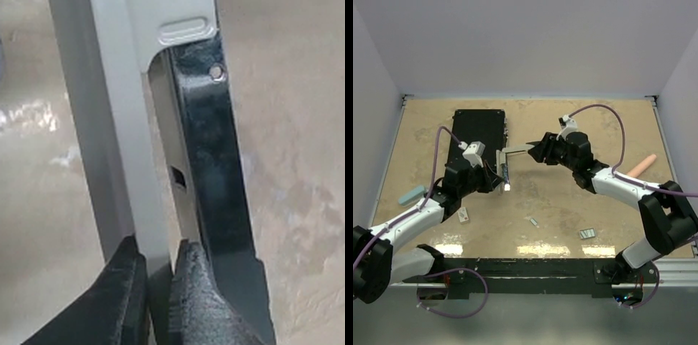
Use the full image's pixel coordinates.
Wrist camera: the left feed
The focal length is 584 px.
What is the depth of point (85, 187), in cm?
24.9
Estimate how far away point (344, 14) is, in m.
0.353
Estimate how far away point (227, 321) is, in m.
0.092
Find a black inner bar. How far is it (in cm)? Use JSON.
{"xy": [212, 181], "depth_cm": 13.5}
